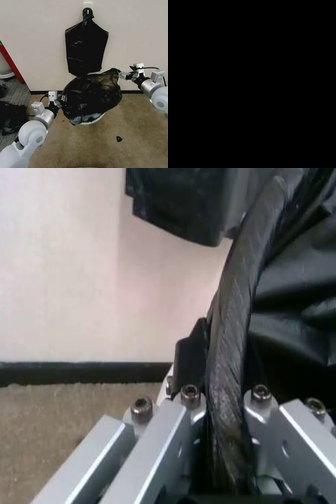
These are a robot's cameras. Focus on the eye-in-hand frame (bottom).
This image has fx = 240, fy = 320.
Query: Camera-to-point at (31, 341) range? Reply in plain English.
Result: The camera sees the point at (31, 341) at a depth of 49.5 cm.
Query: The point at (287, 326) — depth? Reply in plain English.
Result: From the look of it, the point at (287, 326) is 14.5 cm from the camera.
Query: please estimate depth for the point at (6, 384)
Reply in plain English.
Result: The point at (6, 384) is at a depth of 53.0 cm.
Query: From the camera's point of view, is the point at (304, 434) more than 8.2 cm away? Answer yes or no.
Result: no
